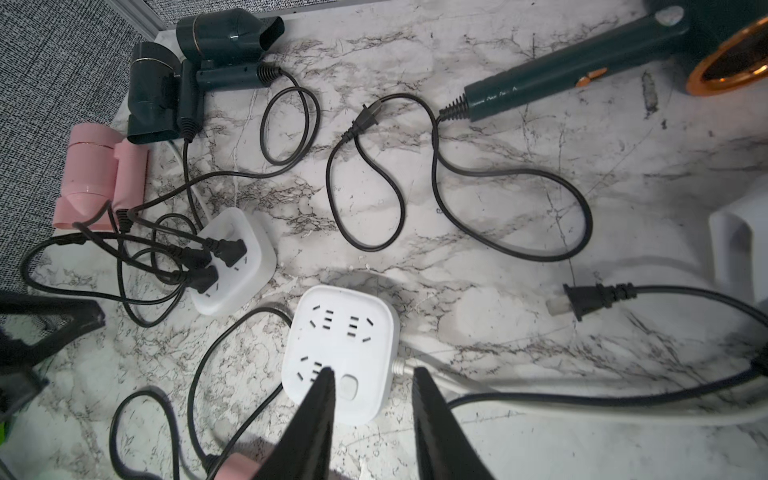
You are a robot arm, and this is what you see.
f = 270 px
Question: How much should the claw move across and up or down to aim at the black plug at (366, 121)?
A. left by 1.2 cm / up by 5.7 cm B. left by 1.2 cm / down by 5.7 cm
Answer: A

Question: How far in front of the tool tip does the black plug at (366, 121) sit along the gripper's axis, ignoring sideways offset?
A. 27.4 cm B. 12.5 cm
Answer: A

Question: Could you work out how far sideways the hand needs to shift to line up with the white socket block at (345, 329)?
A. right by 2.7 cm B. left by 2.7 cm
Answer: B

